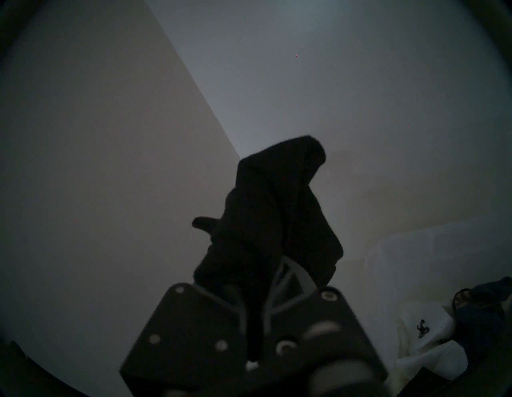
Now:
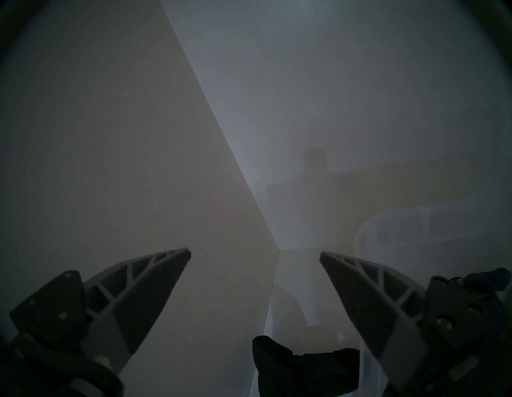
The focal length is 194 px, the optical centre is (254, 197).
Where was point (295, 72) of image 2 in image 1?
[304, 108]
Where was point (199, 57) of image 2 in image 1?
[217, 100]
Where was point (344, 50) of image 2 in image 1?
[349, 83]
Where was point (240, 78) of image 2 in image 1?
[256, 117]
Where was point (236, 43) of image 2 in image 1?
[249, 86]
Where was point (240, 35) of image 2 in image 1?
[252, 79]
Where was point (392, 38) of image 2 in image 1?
[394, 65]
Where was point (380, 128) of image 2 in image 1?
[390, 150]
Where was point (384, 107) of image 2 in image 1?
[391, 131]
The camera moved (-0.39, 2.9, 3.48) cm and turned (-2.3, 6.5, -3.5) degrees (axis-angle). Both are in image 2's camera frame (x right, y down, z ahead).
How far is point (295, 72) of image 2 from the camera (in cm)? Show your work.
Match in image 1: (304, 108)
Lens distortion: too large to triangulate
Depth by eye ≈ 25.3 cm
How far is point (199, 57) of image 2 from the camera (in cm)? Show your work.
Match in image 1: (217, 100)
Lens distortion: too large to triangulate
Depth by eye ≈ 26.3 cm
